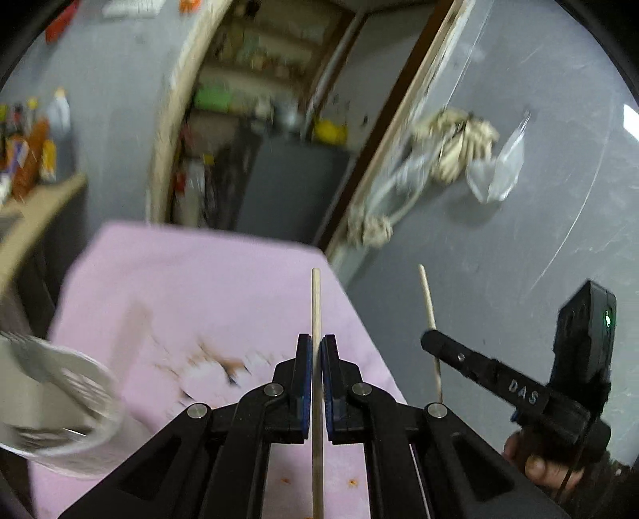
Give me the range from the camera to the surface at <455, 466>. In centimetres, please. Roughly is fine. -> ~4 cm
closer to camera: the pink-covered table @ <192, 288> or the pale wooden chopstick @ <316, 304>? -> the pale wooden chopstick
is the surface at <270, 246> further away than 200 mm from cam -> yes
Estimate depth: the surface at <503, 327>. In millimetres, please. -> ~533 mm
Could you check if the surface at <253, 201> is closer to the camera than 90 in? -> yes
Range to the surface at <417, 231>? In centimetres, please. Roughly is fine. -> ~82 cm
